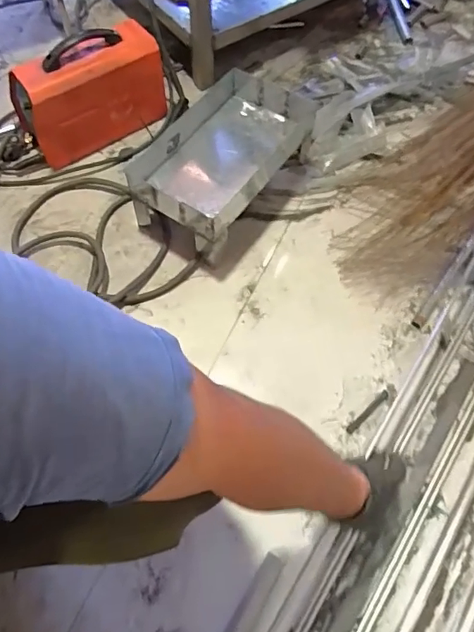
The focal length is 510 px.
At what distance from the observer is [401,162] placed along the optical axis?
1.101m

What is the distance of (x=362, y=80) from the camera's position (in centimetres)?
128.6

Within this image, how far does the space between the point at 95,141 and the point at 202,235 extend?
0.421 meters

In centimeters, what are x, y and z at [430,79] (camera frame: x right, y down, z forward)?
(48.5, -60.2, 126.3)

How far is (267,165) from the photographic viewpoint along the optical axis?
3.354 ft

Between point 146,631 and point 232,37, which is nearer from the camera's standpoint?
point 146,631

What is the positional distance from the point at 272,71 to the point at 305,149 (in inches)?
12.10

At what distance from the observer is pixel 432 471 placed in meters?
0.872

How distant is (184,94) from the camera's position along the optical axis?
1263 millimetres

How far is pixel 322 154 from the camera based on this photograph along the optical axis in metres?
1.138

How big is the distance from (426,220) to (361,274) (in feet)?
0.524

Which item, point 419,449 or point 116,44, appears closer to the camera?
point 419,449

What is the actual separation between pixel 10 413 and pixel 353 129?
1.110 metres

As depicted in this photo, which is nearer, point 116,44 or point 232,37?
point 116,44

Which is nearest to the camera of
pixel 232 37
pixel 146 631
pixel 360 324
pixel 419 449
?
pixel 146 631

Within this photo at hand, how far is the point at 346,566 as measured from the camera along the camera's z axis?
0.813 meters

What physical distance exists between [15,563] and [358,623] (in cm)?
49.1

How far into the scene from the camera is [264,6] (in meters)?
1.208

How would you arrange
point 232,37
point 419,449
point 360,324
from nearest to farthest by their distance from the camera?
point 419,449 < point 360,324 < point 232,37

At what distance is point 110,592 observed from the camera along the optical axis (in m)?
0.773

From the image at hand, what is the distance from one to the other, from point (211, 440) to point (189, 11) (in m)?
1.183

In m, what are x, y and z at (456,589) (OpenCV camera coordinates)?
(0.306, 0.378, 0.793)

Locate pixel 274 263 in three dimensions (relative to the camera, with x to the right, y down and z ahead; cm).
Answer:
(7.3, -11.3, 103.2)
